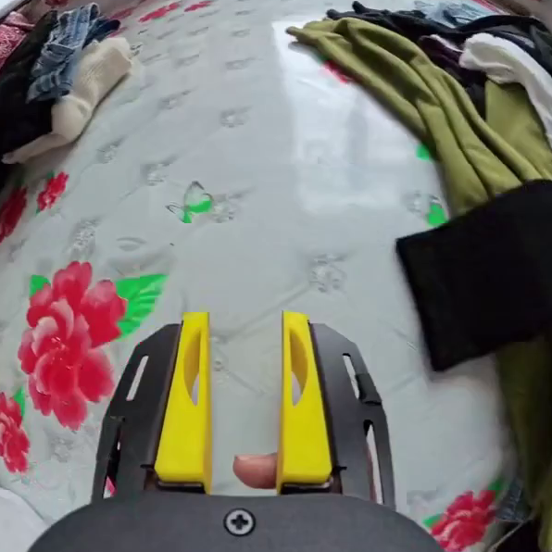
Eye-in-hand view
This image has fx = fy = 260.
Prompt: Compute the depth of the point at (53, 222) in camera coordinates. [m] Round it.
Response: about 0.28 metres

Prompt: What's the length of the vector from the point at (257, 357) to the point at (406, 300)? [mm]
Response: about 124 millimetres

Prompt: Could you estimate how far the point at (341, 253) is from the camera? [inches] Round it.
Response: about 8 inches

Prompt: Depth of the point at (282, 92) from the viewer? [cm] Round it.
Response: about 28 centimetres

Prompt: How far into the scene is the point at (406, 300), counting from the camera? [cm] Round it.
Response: about 19 centimetres

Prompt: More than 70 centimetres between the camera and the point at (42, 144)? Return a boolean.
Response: false

